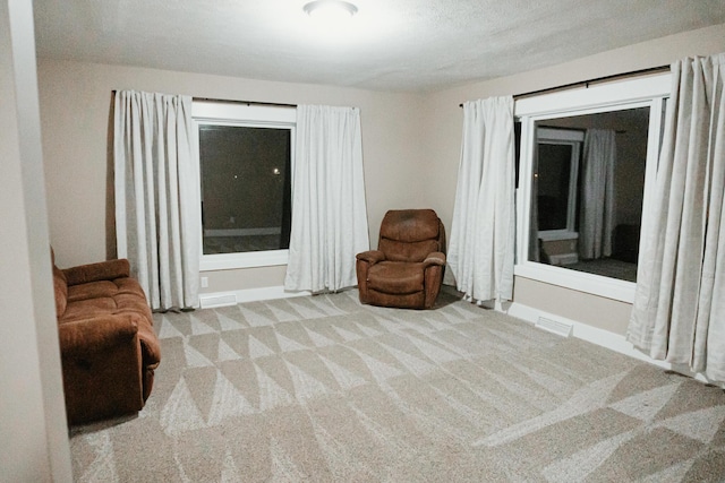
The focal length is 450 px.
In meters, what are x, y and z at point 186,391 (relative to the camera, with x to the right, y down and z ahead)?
(-1.12, 0.96, 2.85)

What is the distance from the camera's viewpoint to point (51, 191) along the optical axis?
4.02 metres

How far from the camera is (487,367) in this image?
326 centimetres

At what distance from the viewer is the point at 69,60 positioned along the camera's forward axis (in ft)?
13.0

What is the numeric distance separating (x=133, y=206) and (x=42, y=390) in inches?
132

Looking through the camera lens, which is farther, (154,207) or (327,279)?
(327,279)

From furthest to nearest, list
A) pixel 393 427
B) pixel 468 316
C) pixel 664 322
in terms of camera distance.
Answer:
pixel 468 316, pixel 664 322, pixel 393 427

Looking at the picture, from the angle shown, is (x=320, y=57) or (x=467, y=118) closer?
(x=320, y=57)

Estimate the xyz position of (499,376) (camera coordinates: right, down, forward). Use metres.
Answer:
(0.95, 0.94, 3.12)

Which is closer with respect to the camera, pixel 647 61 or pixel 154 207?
pixel 647 61

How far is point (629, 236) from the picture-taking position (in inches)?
173

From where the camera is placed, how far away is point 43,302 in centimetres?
121

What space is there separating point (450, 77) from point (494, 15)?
5.98ft

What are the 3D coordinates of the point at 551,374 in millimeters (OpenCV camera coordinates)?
(1323, 938, 3143)

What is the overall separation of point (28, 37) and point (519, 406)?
9.27 feet

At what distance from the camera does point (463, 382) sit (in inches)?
118

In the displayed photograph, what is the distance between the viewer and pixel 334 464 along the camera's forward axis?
213 cm

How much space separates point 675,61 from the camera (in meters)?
3.02

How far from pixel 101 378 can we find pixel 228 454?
84 cm

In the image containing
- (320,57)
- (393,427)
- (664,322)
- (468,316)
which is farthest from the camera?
(468,316)

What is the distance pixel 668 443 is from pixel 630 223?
2.51 metres

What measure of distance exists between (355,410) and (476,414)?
707 millimetres

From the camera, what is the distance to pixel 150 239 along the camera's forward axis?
428 cm
